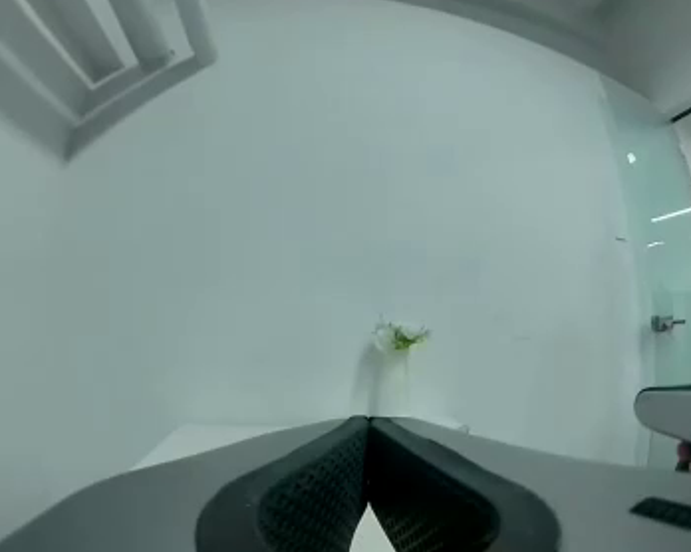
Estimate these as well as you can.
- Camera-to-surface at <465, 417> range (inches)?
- I'd estimate 34.7 inches.
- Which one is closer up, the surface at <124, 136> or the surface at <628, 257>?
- Looks like the surface at <124, 136>.
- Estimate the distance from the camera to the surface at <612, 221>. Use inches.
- Estimated at 43.8 inches.
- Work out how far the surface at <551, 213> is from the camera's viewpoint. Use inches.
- The surface at <551, 213> sits about 41.3 inches away.
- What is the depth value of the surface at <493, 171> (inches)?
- About 40.5 inches from the camera.
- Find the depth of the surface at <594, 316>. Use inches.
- About 40.1 inches from the camera.
